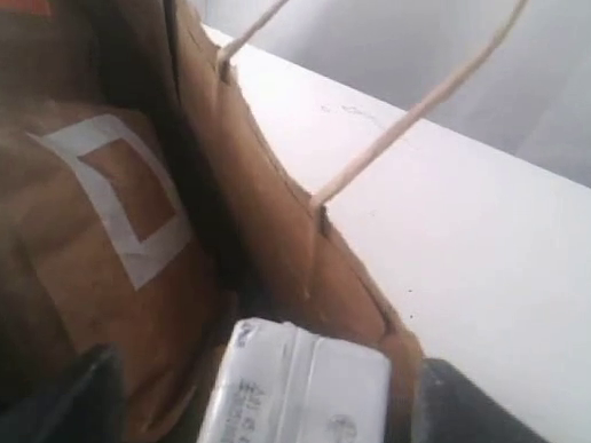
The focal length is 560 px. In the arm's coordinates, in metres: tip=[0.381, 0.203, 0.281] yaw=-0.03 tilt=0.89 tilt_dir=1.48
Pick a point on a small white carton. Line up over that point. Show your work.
Small white carton: pixel (292, 433)
Going straight down, the gripper lands at: (261, 418)
Gap right in the picture: about 0.007 m
Gap up in the picture: about -0.004 m
Picture right, in the arm's axes = (cos(yaw), sin(yaw)) = (cos(-0.03), sin(-0.03)) = (1.000, -0.030)
Picture up, in the arm's axes = (-sin(yaw), cos(yaw)) = (0.030, 1.000)
Move = gap right * picture right + gap up * picture up = 0.007 * (1.000, -0.030) + (-0.004) * (0.030, 1.000) = (0.007, -0.004) m
Goal = tip + move = (0.381, 0.203) + (0.007, -0.004) = (0.388, 0.199) m
Length of the move = sqrt(0.007^2 + (-0.004)^2) = 0.008 m
Already lined up (within 0.02 m)? 0.008 < 0.02, so yes
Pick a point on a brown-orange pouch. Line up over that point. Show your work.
Brown-orange pouch: pixel (58, 246)
Going straight down, the gripper lands at: (261, 418)
Gap right in the picture: about -0.066 m
Gap up in the picture: about 0.058 m
Picture right, in the arm's axes = (cos(yaw), sin(yaw)) = (cos(-0.03), sin(-0.03)) = (1.000, -0.030)
Picture up, in the arm's axes = (-sin(yaw), cos(yaw)) = (0.030, 1.000)
Move = gap right * picture right + gap up * picture up = -0.066 * (1.000, -0.030) + 0.058 * (0.030, 1.000) = (-0.064, 0.060) m
Goal = tip + move = (0.381, 0.203) + (-0.064, 0.060) = (0.317, 0.263) m
Length of the move = sqrt((-0.064)^2 + 0.060^2) = 0.088 m
Already lined up (within 0.02 m)? 0.088 >= 0.02, so no
